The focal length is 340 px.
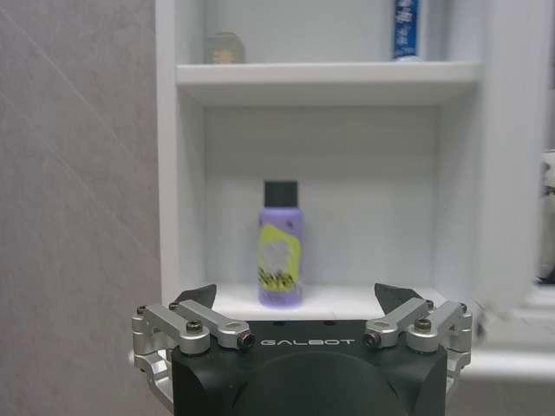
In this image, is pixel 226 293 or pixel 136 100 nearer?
pixel 226 293

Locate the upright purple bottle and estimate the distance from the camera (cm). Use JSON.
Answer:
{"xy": [279, 245], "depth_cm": 32.2}

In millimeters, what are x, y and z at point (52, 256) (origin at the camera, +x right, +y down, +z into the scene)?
(-291, 58, 432)

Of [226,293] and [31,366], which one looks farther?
[31,366]

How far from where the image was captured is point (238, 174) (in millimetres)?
402

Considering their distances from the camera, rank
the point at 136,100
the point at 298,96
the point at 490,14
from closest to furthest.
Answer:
1. the point at 490,14
2. the point at 298,96
3. the point at 136,100

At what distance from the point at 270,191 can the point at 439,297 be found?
209mm

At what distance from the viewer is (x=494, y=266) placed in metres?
0.278

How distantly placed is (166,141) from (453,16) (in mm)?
308

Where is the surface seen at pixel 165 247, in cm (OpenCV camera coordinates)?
(-10.6, 3.3, 31.5)

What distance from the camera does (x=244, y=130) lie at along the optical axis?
397 mm

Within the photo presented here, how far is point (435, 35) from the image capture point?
0.362 metres

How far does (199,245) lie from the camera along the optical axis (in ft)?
1.262

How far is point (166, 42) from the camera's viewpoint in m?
0.300

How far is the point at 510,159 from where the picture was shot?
270 mm

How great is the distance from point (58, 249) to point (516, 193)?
503mm

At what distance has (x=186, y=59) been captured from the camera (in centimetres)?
32.5

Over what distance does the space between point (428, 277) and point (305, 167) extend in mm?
192
